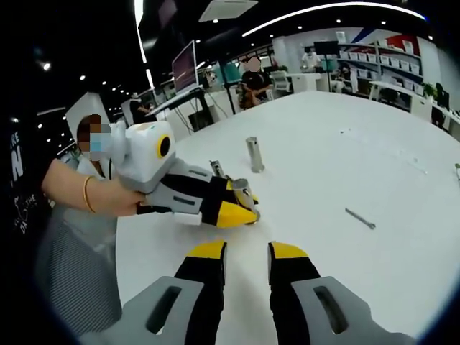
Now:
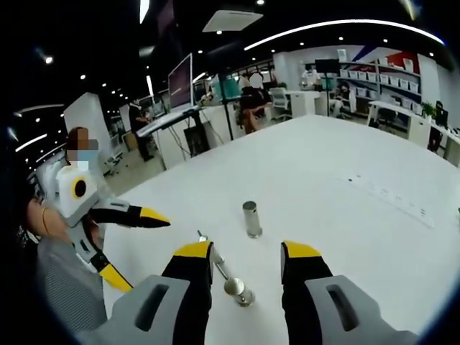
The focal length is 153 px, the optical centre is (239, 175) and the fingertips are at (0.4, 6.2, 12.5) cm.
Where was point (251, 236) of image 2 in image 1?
[254, 171]
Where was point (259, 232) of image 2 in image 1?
[261, 167]
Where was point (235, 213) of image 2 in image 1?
[241, 160]
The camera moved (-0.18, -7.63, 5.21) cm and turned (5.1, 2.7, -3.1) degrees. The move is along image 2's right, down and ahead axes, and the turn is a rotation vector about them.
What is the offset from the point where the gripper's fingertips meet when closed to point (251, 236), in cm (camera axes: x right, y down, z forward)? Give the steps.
Same point in image 1: (254, 171)
Lens distortion: small
Without the rotation = (254, 171) rotated by (-5.1, -2.7, 3.1) degrees = (247, 185)
Shift in y = 185 - 236 = -51 px
Pixels from centre = 185 - 175 = 10 px
Depth = (focal length * move down - pixels from centre * move ahead) / shift = (153 * (-7.63) - 10 * 5.21) / (-51) = (-1167.39 - 52.1) / (-51) = -1219.49 / (-51) = 23.9 cm
Right of the camera: about 1.9 cm
Down from the camera: about 10.1 cm
From the fingertips = (right, down, depth) - fingertips = (1.9, 10.1, 23.9) - (0.4, 6.2, 12.5) = (1.5, 3.9, 11.4) cm
Between the fingers? no
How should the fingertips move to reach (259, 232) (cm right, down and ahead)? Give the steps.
Same point in image 1: (261, 167)
Lens distortion: too large to triangulate
Depth: about 22.9 cm
Right of the camera: about 3.1 cm
Down from the camera: about 9.1 cm
From the fingertips = (right, down, depth) - fingertips = (3.1, 9.1, 22.9) - (0.4, 6.2, 12.5) = (2.7, 2.9, 10.4) cm
Between the fingers? no
